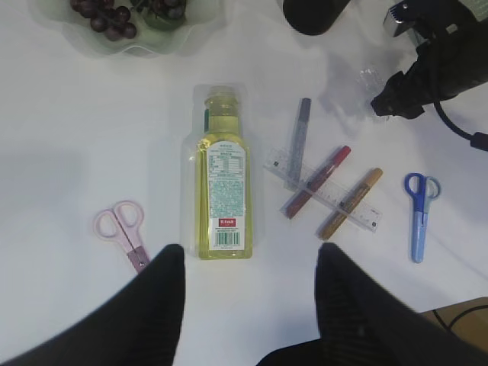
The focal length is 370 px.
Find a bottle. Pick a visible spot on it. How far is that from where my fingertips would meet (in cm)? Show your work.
Where the fingertips would meet: pixel (251, 269), depth ≈ 12.0 cm
Bottle: pixel (223, 174), depth ≈ 40.4 cm
Forward = object depth - fingertip depth = 40.4 - 12.0 = 28.4 cm
Right of the fingertips ≈ -2.6 cm
Down from the fingertips ≈ -2.7 cm
Distance = √(forward² + right² + down²) = √(28.4² + (-2.6)² + (-2.7)²) = 28.6 cm
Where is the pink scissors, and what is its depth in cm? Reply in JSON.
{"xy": [126, 232], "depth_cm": 42.5}
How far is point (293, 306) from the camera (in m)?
0.452
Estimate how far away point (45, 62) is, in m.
0.449
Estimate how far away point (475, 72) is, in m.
0.340
